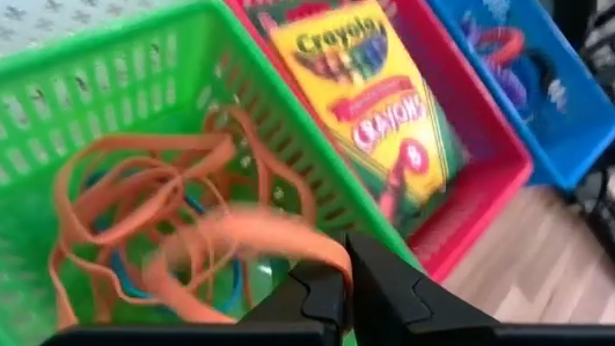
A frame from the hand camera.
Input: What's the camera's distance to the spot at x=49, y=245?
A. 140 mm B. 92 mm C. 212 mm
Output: A
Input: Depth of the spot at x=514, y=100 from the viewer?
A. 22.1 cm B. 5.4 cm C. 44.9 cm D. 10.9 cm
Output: A
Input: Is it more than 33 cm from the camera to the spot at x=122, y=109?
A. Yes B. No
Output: B
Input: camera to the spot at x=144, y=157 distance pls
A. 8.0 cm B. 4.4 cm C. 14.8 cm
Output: C
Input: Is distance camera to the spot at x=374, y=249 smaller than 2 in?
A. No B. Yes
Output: A
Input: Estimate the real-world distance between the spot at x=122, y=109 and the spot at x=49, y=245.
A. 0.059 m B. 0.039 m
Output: A
